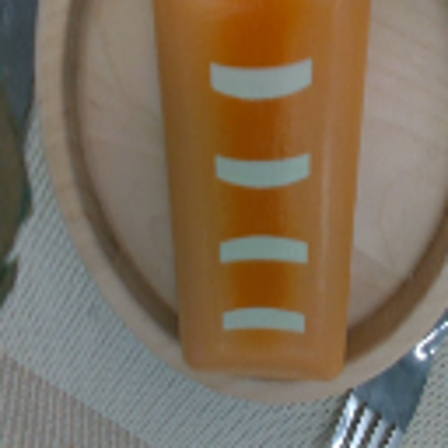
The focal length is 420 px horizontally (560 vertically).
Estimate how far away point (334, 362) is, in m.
0.127
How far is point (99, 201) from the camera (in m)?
0.141
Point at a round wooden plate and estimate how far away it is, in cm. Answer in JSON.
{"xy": [99, 82], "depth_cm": 13.0}
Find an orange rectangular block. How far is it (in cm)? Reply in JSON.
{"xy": [260, 99], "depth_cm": 10.1}
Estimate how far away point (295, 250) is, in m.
0.113
